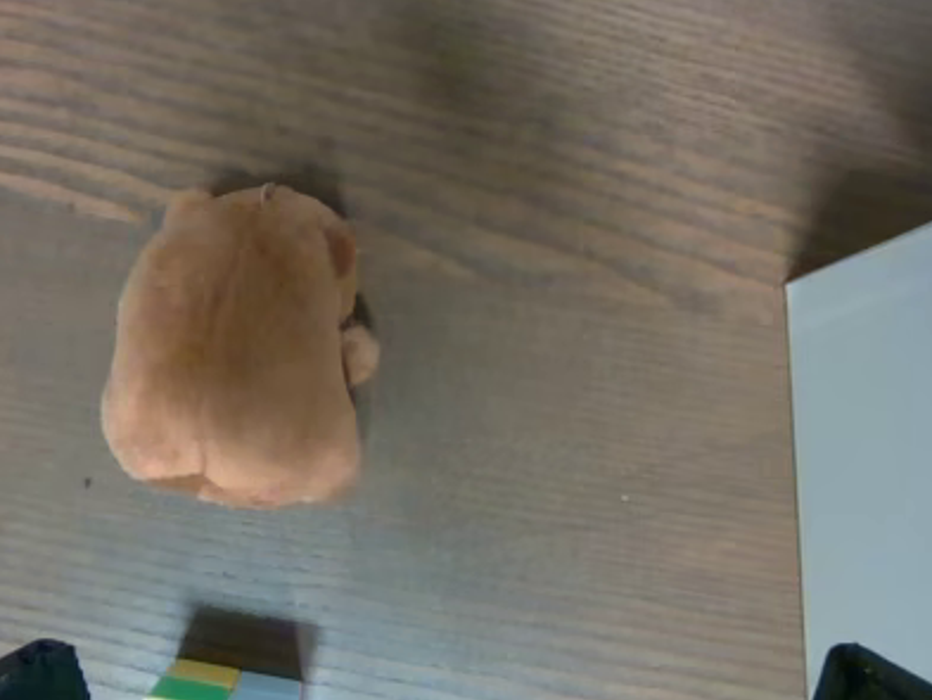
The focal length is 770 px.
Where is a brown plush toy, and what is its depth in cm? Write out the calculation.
Location: (228, 421)
Edges: (218, 502), (273, 187)
Size in pixels = sqrt((273 - 218)**2 + (502 - 187)**2) = 320 px
True size ~ 10.4 cm
Depth = focal length * true size / size in pixels = 770 * 10.4 / 320 = 25.0 cm
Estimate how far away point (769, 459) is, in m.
0.333
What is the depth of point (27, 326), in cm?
29.8
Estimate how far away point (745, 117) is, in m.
0.343
